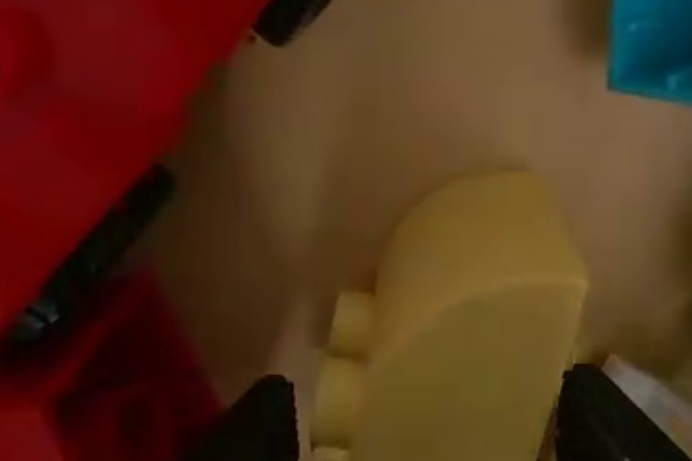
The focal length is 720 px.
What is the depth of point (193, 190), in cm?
10.0
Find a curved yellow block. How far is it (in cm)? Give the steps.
Location: (481, 280)
Edge pixels: (369, 367), (555, 400)
Size in the image = sqrt((555 - 369)^2 + (400 - 367)^2) = 189 px
True size ≈ 2.2 cm
Distance = focal length * true size / size in the image = 720 * 2.2 / 189 = 8.4 cm
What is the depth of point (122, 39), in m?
0.07
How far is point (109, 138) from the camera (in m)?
0.07
